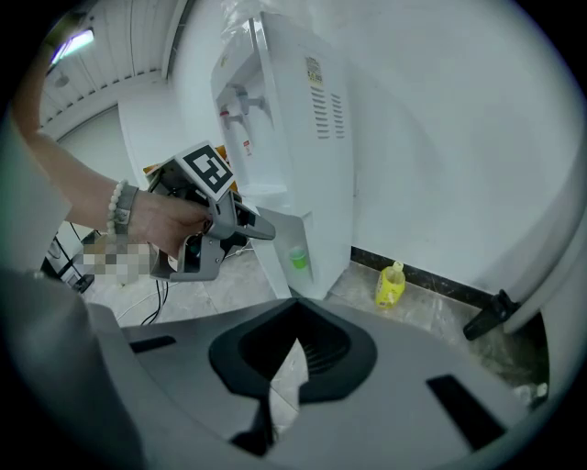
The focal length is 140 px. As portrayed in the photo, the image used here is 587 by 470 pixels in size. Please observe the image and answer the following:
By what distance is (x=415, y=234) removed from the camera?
0.386 meters

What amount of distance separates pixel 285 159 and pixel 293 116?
3.21 inches

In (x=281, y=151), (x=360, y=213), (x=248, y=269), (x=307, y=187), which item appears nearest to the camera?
(x=281, y=151)

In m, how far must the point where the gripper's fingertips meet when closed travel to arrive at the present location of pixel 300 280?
0.466

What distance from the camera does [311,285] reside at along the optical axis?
0.517 m

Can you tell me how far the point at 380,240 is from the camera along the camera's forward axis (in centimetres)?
50.0

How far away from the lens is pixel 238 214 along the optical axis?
0.593 ft

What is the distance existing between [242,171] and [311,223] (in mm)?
283

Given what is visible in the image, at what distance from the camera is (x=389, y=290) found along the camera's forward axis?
14.69 inches

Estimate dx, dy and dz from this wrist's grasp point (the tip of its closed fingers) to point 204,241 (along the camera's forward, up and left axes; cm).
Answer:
(2.8, 4.1, 9.5)

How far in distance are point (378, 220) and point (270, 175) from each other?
0.401 metres

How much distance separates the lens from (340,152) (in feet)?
1.127

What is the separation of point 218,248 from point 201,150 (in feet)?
0.377

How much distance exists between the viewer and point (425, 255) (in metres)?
0.388

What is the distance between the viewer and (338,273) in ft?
1.842

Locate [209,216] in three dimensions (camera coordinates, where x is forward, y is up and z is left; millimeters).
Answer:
(139, 16, 98)

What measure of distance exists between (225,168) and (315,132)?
0.678ft

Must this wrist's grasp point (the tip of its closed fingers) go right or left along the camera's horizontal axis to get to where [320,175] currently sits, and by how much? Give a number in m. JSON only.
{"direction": "right", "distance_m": 0.059}

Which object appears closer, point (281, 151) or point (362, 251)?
point (281, 151)

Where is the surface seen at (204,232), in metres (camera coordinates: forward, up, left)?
(0.137, -0.002, 0.104)

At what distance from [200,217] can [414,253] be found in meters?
0.612

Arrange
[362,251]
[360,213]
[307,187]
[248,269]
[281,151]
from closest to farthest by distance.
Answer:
[281,151] < [307,187] < [360,213] < [362,251] < [248,269]

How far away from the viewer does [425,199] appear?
32.1cm

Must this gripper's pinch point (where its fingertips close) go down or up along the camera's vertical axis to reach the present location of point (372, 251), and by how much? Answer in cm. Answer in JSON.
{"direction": "down", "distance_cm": 3.8}

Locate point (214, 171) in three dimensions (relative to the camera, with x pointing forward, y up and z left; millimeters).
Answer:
(135, 67, 94)

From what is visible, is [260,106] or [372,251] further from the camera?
[372,251]

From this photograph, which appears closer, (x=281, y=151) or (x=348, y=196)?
(x=281, y=151)
